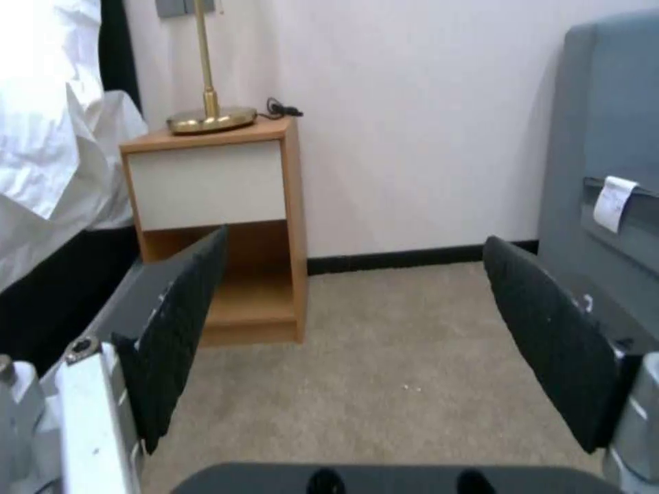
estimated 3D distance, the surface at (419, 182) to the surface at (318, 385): 632 mm
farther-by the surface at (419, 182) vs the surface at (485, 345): 268 mm
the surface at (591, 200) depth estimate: 873 mm
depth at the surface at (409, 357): 862 mm
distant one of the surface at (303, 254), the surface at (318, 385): the surface at (303, 254)
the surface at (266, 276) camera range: 1096 mm
